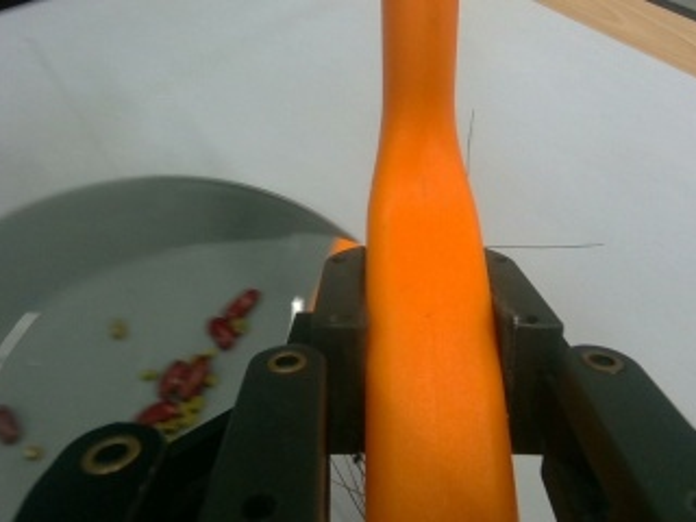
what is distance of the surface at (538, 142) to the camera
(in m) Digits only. 0.246
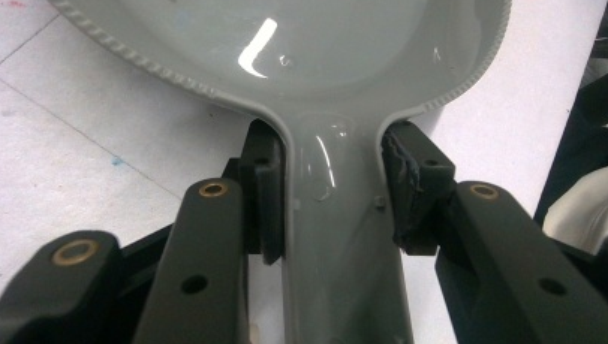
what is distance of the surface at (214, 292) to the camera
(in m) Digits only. 0.052
